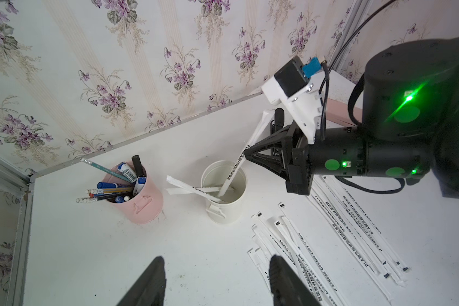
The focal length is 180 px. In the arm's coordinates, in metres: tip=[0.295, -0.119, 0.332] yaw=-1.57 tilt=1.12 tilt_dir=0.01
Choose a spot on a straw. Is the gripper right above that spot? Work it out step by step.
Straw: pixel (233, 173)
Where the gripper would land: (224, 297)
Error right in the picture ≈ 0.021 m
Error up in the picture ≈ 0.185 m
Picture right, in the arm's axes = (cos(yaw), sin(yaw)) = (cos(-1.57), sin(-1.57)) = (0.001, -1.000)
Picture up, in the arm's axes = (-sin(yaw), cos(yaw)) = (1.000, 0.001)
Move = error right × picture right + error up × picture up = 0.021 × (0.001, -1.000) + 0.185 × (1.000, 0.001) = (0.185, -0.021) m
Goal = tip + move = (0.295, -0.119) + (0.185, -0.021) = (0.480, -0.140) m
Length of the move = √(0.185² + (-0.021)²) = 0.186 m
Lined up (within 0.02 m)? 0.186 ≥ 0.02, so no
